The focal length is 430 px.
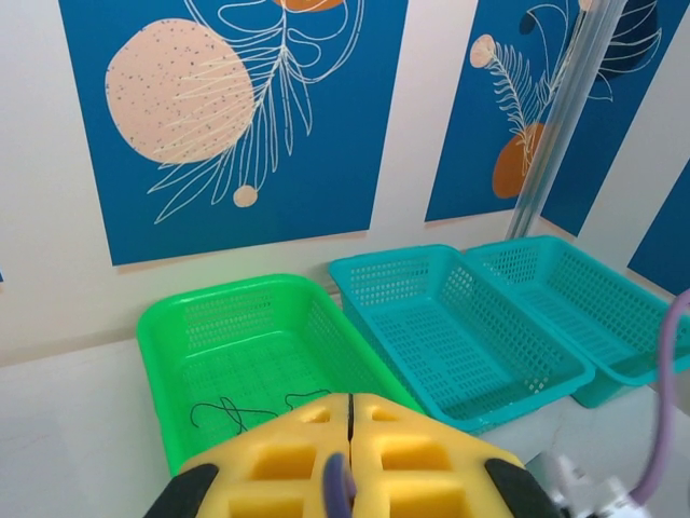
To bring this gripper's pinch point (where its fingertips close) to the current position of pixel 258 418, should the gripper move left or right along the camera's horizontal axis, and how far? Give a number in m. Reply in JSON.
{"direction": "left", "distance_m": 0.116}

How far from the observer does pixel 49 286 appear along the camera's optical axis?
1.837 ft

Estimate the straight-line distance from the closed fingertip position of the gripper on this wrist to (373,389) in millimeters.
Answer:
458

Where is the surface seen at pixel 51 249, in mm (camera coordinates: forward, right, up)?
(538, -377, 11)

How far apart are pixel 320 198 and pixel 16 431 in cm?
50.0

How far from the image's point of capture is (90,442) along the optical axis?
1.638ft

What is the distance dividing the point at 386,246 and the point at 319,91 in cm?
32.6

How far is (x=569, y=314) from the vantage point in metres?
0.84

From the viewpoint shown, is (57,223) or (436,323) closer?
(57,223)

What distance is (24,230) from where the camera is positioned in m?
0.51

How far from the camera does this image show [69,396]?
54.7 cm

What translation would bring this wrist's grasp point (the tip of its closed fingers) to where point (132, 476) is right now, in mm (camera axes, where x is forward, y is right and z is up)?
(380, -242, -211)

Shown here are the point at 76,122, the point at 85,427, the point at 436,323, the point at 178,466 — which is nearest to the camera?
the point at 178,466

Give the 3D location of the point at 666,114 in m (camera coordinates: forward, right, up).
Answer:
(0.685, 0.525, 0.234)

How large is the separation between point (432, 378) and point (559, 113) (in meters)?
0.57

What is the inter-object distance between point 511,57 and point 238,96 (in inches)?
18.49

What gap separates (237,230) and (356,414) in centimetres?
59.6

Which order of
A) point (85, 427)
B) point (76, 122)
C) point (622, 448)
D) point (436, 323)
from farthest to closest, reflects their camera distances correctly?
point (436, 323) > point (622, 448) > point (85, 427) > point (76, 122)

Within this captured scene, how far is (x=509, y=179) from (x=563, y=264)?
208 millimetres

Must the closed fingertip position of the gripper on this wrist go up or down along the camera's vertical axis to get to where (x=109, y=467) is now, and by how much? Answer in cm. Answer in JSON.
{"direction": "down", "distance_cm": 20.4}

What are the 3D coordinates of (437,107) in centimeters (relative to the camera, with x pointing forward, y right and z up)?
(69.6, 15.1, 24.8)

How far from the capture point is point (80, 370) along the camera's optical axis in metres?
0.58

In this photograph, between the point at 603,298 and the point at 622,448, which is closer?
the point at 622,448

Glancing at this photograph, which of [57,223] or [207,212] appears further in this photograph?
[207,212]

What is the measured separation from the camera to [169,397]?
0.47 m

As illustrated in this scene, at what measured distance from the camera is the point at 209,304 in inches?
24.23

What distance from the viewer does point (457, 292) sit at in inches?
30.46
